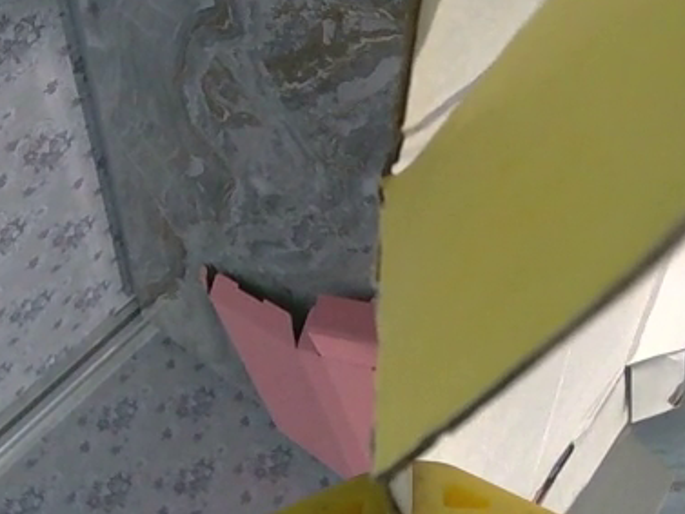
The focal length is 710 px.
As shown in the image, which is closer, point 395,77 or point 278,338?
point 395,77

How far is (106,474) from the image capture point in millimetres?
791

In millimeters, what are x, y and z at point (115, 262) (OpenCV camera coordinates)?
(-248, 6, 798)

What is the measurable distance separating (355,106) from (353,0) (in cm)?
6.4

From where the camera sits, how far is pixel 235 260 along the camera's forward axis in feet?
1.990

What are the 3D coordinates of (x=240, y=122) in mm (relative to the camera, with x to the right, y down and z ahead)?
(-66, -89, 472)

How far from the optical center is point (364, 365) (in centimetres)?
51.4

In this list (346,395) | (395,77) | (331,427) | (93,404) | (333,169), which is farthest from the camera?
(93,404)

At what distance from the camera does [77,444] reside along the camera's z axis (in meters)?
0.806

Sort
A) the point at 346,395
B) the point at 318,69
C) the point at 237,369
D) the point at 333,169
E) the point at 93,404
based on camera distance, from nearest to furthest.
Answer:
the point at 318,69 < the point at 333,169 < the point at 346,395 < the point at 237,369 < the point at 93,404

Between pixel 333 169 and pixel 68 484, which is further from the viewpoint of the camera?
pixel 68 484

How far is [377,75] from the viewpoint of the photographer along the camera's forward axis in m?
0.368

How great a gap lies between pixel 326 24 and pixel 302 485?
0.574 metres

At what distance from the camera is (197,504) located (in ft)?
2.562

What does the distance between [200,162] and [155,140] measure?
0.049 meters

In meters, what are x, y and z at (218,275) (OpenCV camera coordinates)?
(-0.107, 0.016, 0.632)

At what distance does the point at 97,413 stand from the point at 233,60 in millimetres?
536

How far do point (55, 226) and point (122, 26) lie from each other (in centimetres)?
25.8

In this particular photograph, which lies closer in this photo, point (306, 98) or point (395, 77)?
point (395, 77)

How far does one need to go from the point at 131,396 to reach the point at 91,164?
304 mm

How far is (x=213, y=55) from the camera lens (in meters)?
0.443

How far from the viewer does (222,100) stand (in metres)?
0.469

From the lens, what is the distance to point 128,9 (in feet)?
1.533
